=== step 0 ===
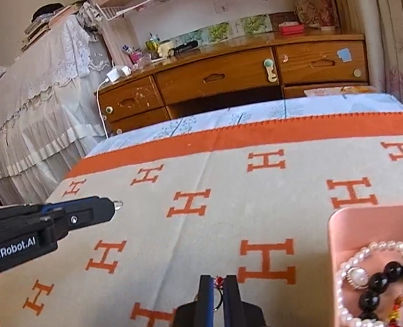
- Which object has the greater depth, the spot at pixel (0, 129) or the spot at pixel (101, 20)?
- the spot at pixel (0, 129)
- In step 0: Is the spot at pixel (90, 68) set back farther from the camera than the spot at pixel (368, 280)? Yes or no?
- yes
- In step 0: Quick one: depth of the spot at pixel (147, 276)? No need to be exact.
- 215 mm
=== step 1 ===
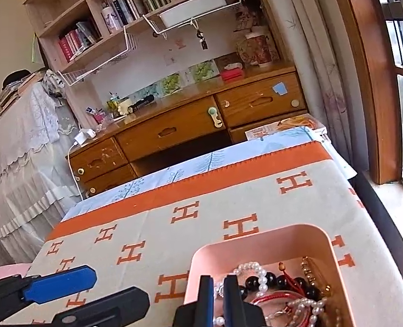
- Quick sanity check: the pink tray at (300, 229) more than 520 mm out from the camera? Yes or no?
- no
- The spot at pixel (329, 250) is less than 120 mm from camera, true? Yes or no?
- no
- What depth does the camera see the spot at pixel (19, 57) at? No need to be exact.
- 1492 mm
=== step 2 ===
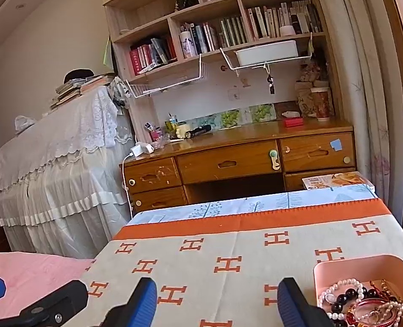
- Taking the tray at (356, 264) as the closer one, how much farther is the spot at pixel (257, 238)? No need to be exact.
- 199 mm
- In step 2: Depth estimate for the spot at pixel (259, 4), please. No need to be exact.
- 1269 mm
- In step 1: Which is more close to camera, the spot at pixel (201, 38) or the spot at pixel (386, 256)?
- the spot at pixel (386, 256)
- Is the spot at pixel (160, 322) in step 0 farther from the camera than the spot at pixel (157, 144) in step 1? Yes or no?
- no
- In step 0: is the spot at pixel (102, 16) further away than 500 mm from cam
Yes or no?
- yes
